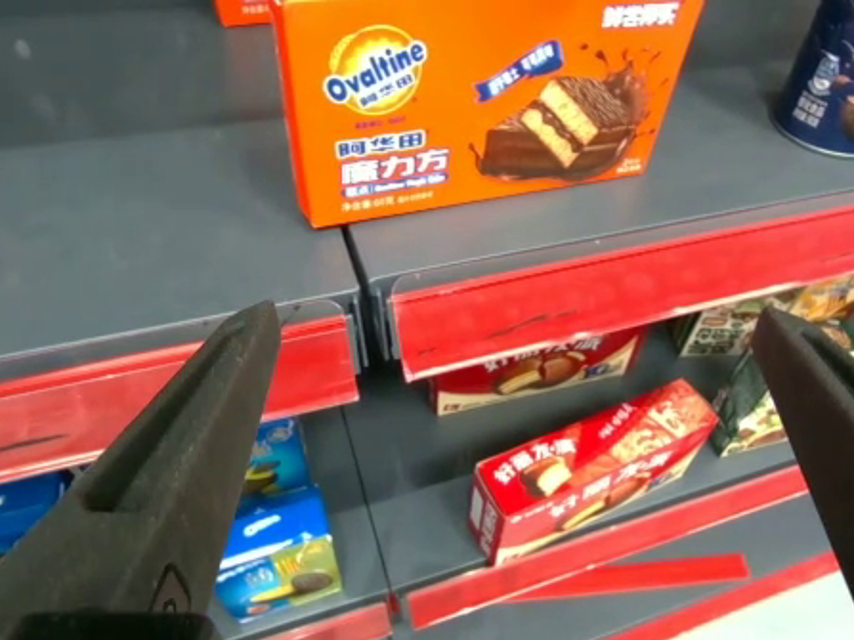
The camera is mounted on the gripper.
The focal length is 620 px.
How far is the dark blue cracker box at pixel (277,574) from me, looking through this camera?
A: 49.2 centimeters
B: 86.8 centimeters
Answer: A
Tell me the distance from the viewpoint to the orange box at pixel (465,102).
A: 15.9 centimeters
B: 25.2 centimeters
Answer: B
